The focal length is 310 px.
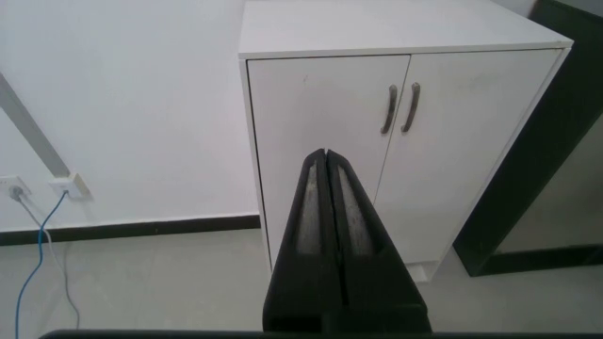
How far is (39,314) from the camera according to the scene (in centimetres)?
92.0

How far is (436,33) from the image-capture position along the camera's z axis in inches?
18.80

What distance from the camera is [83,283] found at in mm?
980

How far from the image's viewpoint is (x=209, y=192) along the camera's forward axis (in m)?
0.991

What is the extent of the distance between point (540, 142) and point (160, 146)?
3.063 ft

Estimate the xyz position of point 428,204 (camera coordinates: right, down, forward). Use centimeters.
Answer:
(29.4, 7.1, 71.3)

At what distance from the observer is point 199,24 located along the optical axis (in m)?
0.651

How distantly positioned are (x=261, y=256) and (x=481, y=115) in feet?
2.529

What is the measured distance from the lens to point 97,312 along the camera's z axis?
36.33 inches

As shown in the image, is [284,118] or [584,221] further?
[584,221]

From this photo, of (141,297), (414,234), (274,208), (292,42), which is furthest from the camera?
(141,297)

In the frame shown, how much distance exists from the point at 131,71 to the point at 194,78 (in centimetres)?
13.8

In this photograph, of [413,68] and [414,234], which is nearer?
[413,68]

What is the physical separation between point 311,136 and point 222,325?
67.3 centimetres

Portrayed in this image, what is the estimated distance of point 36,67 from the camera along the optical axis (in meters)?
0.677

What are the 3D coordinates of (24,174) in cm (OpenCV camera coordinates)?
(-77.9, 0.1, 87.3)

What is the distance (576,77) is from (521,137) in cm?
16.7

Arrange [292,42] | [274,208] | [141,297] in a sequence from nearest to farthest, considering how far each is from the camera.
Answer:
1. [292,42]
2. [274,208]
3. [141,297]

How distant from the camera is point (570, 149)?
0.624 metres

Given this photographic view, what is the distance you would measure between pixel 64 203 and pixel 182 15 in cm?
72.3

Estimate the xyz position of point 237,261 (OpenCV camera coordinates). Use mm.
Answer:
(-208, 292, 1038)

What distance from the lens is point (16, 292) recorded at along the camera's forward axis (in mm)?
965

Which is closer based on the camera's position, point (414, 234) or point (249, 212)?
point (414, 234)
